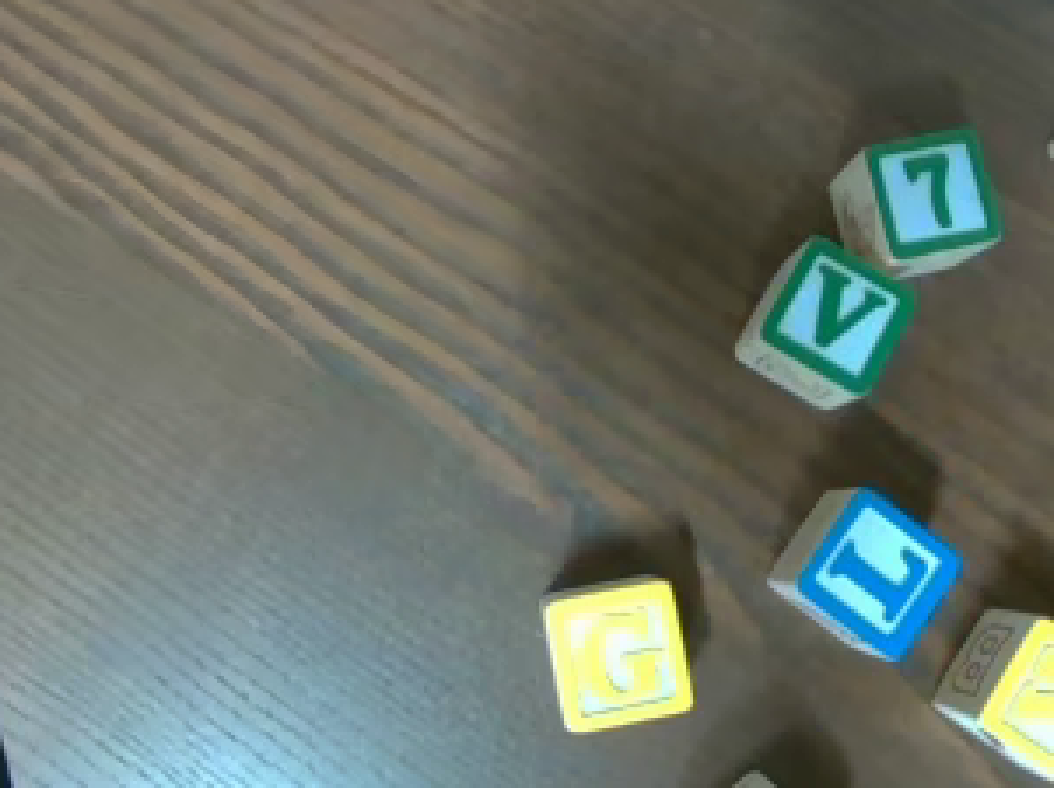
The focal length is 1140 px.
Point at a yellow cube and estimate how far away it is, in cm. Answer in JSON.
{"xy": [611, 621], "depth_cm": 26.3}
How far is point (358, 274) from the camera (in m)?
0.303
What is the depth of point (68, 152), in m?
0.305
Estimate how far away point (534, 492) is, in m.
0.296
